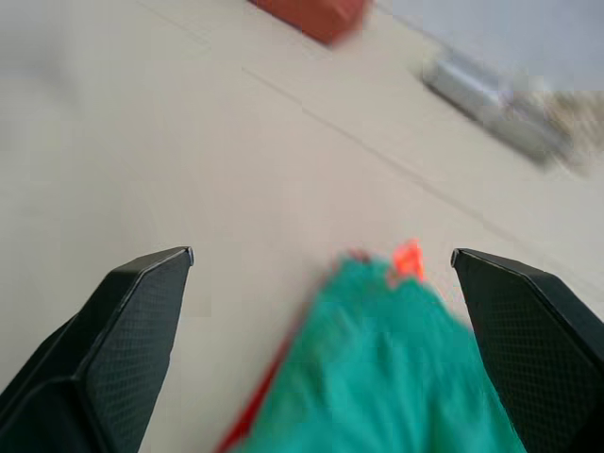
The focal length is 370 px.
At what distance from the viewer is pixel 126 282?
0.070 meters

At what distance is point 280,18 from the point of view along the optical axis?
0.550 m

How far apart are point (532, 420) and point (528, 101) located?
57.6cm

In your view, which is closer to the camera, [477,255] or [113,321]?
[113,321]

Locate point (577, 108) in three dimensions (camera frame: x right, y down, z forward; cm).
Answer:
(42.5, -17.7, 56.0)

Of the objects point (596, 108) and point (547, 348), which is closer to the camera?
point (547, 348)

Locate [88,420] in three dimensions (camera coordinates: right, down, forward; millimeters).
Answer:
(-33, 31, 57)

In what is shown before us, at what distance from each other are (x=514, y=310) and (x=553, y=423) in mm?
20

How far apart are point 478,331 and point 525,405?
0.070 feet

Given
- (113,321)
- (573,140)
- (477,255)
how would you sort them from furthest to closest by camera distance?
(573,140)
(477,255)
(113,321)

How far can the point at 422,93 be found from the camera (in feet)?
1.773

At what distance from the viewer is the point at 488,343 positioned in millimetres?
84

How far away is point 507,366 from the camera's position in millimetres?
76

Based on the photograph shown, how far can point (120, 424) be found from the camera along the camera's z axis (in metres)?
0.064

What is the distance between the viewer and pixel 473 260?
95 mm

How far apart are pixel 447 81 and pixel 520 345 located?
56.7cm

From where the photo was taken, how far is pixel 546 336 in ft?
0.212
